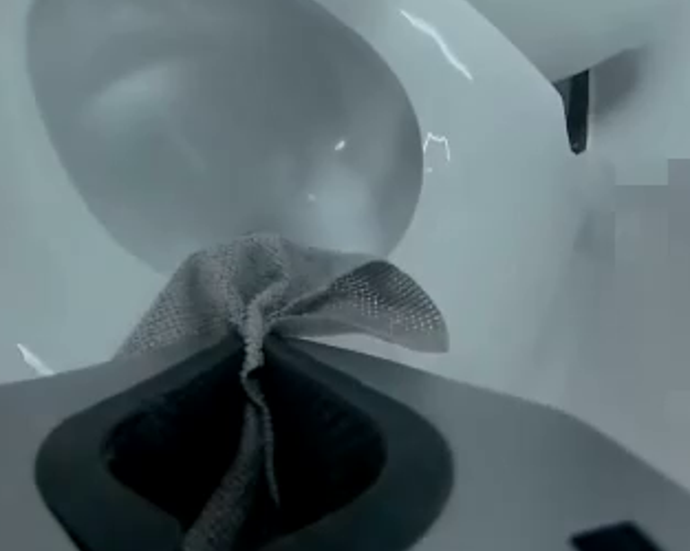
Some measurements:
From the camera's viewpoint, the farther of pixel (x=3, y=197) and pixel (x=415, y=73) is pixel (x=415, y=73).
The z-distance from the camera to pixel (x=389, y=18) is 0.199 m.
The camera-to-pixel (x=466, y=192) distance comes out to 0.206 m.
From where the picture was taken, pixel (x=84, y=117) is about 0.225 m away.
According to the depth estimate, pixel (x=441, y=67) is 0.205 m from the camera.
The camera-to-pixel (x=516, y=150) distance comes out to 0.210 m.
